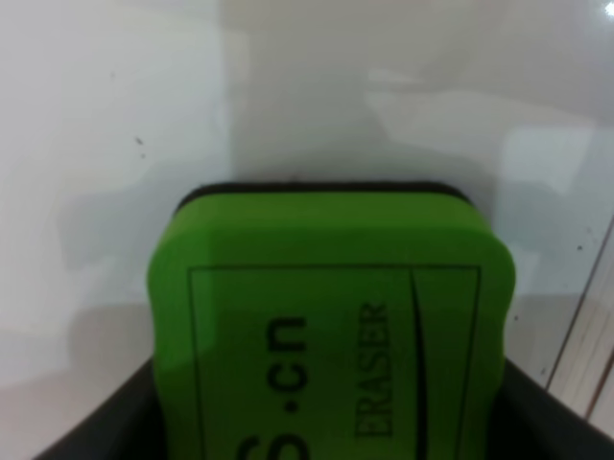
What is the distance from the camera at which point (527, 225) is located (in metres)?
0.111

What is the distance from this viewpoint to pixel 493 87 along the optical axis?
0.324ft

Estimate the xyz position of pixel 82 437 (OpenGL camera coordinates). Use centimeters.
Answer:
(-3.3, -3.0, -8.6)

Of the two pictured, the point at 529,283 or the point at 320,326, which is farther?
the point at 529,283

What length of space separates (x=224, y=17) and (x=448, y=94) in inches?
1.54

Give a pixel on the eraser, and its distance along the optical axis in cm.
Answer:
(331, 317), 9.0 cm

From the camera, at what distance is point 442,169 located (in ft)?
0.345

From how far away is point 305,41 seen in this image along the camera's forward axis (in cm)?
9.3

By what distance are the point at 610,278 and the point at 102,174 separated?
9.8cm

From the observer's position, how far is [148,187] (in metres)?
0.102

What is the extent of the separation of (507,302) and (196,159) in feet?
0.185

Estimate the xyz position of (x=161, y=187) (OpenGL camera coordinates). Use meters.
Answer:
(-0.025, 0.008, -0.102)

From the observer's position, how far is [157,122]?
97 mm

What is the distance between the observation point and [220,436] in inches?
3.79

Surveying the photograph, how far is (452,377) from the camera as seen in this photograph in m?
0.094
